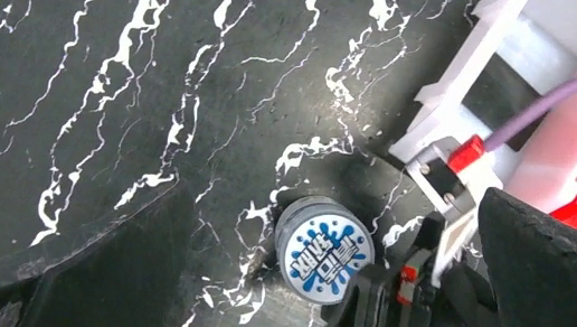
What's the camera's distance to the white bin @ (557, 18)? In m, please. 0.364 m
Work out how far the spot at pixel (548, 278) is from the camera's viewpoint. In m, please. 0.095 m
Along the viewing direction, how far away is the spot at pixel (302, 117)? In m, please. 0.388 m
